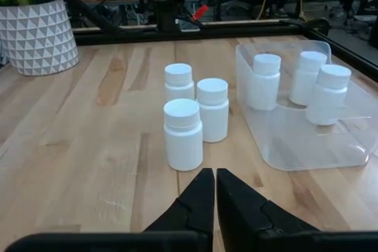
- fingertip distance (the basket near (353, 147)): 0.211 m.
